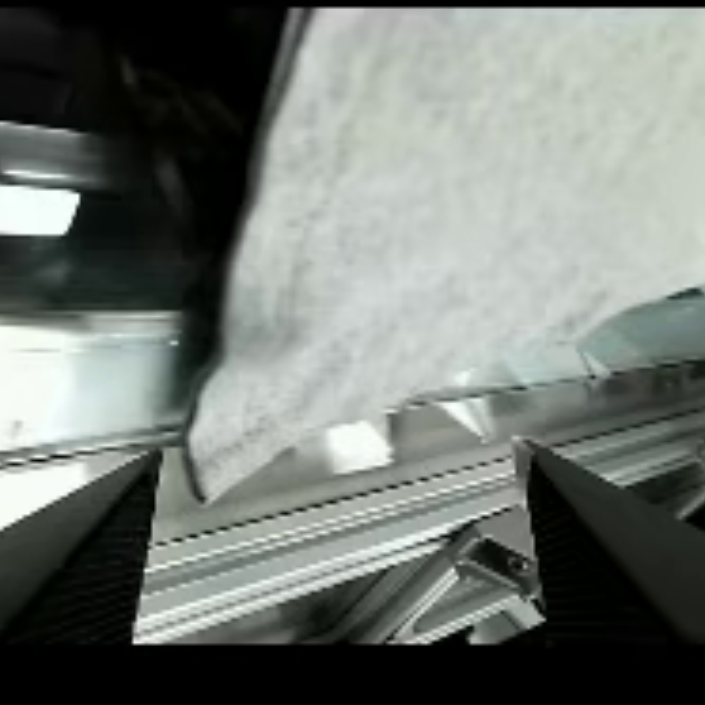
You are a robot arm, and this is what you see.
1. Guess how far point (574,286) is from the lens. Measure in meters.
0.273 metres
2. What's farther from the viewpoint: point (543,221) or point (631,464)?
point (631,464)
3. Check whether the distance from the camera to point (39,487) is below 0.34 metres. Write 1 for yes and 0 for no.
1
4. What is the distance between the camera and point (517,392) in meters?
0.317 metres
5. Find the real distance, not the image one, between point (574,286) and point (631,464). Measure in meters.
0.179 metres
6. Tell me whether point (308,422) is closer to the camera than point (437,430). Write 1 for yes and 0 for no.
1
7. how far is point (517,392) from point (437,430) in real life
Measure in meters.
0.032 metres
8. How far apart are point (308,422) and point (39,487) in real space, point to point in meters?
0.071 metres
